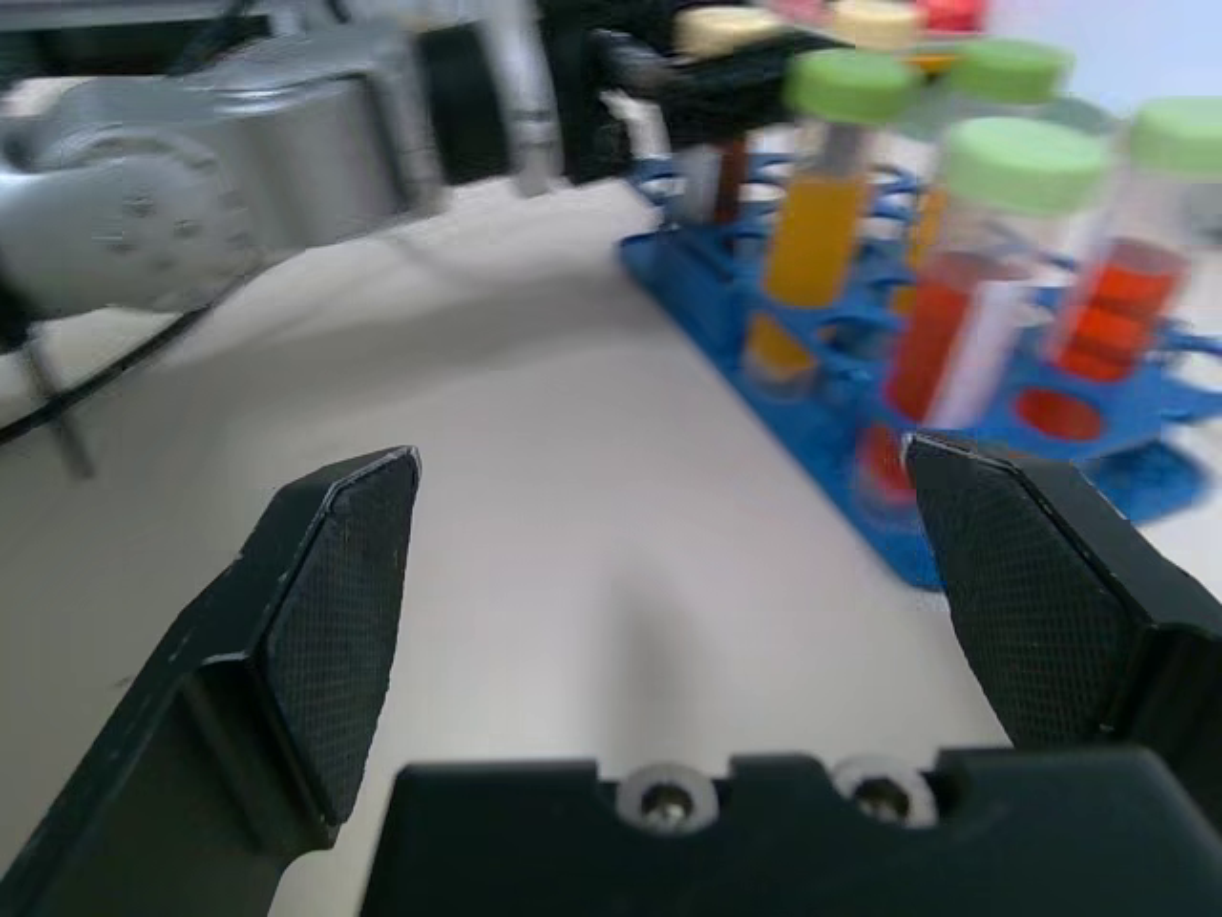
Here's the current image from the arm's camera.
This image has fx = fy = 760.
> If this photo were cropped to just its right half, would most of the green cap at <850, 86> survive the crop?
yes
> When the green cap at <850, 86> is dragged toward the photo's centre, which side of it leads, right or left?
left
